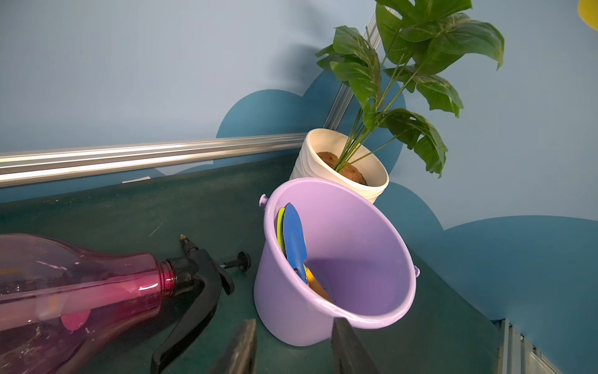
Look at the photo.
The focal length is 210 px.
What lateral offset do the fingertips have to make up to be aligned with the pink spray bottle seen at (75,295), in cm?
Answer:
left: 19.9 cm
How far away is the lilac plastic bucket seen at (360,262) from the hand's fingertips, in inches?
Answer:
11.3 in
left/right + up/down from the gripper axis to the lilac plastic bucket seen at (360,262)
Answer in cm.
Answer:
right: 11.1 cm and down: 15.8 cm
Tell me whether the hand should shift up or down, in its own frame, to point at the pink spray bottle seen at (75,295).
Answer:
down
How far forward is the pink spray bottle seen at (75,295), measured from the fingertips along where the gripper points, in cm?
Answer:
7.2 cm
